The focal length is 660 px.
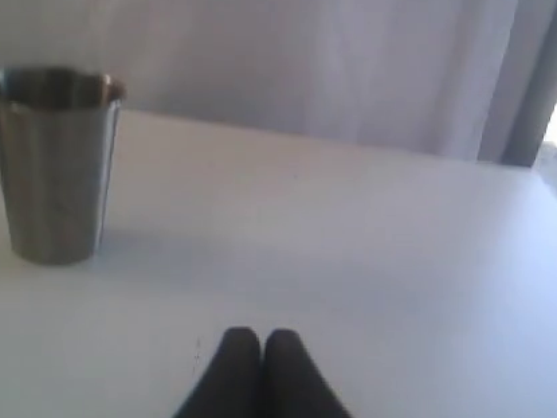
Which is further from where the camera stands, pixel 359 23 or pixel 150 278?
pixel 359 23

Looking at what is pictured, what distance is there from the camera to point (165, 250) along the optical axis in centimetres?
50.7

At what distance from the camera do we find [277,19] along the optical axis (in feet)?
2.367

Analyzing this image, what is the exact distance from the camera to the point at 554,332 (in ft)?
1.540

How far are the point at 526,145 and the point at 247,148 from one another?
1.097ft

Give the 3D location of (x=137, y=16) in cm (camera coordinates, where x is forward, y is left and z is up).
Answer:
(72.3, 15.4, 21.0)

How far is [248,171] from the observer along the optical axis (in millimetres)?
661

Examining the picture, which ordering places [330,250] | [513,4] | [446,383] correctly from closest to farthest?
[446,383]
[330,250]
[513,4]

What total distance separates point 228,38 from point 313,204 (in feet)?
0.778

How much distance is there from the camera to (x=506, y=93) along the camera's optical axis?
0.771 metres

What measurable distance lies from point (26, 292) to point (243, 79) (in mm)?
393

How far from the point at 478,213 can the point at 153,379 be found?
1.240ft

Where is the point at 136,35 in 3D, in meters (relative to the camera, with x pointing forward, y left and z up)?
(0.733, 0.158, 0.192)

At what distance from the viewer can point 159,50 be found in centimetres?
74.0

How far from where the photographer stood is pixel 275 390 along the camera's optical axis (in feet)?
0.311

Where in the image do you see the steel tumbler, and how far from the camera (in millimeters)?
(53,164), 408 millimeters

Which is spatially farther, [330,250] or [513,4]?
[513,4]

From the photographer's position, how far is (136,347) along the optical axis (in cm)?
40.3
